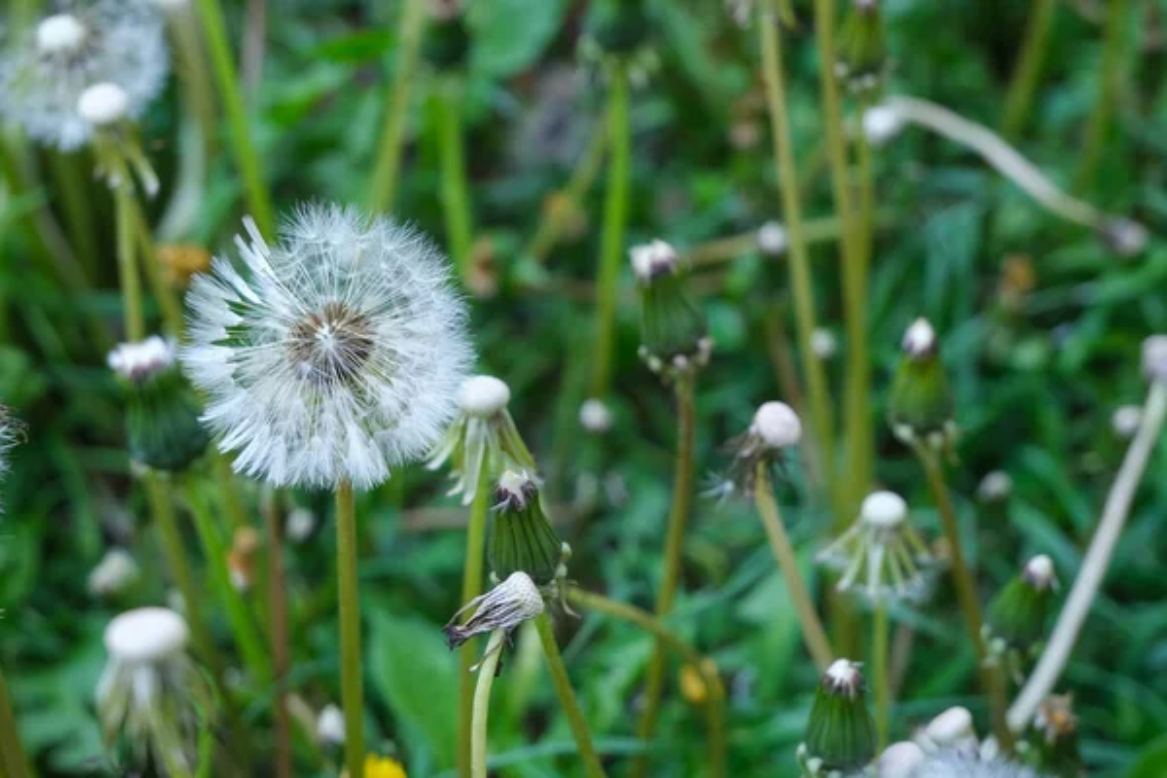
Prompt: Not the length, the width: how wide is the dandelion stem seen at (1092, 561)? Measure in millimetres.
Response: 4 mm

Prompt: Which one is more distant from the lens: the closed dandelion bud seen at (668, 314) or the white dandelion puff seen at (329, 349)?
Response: the closed dandelion bud

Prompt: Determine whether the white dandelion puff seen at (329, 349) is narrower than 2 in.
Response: yes

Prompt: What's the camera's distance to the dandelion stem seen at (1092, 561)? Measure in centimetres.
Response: 38.7 cm

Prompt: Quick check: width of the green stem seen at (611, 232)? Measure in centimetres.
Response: 0.4 cm

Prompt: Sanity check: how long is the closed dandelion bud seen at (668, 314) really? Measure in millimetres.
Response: 22 mm

